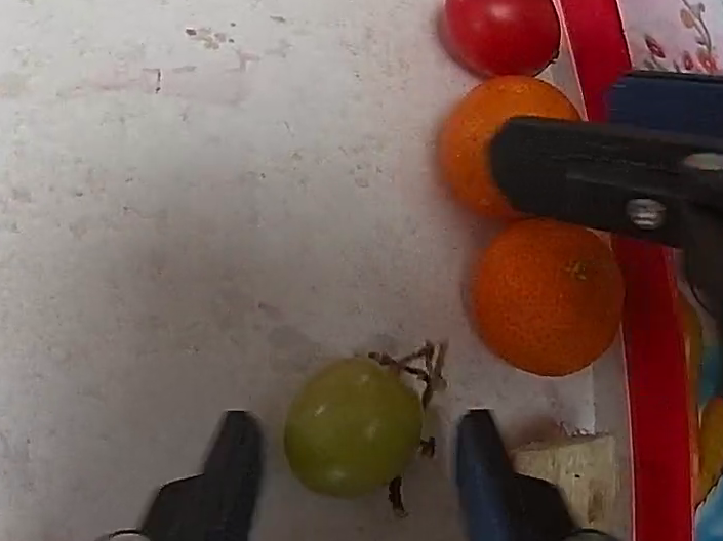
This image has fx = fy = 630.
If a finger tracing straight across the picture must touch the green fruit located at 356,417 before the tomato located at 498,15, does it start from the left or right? left
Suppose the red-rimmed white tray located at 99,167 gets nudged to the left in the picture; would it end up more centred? no
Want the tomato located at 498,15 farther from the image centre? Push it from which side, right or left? left
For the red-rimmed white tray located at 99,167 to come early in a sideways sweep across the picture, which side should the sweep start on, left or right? left
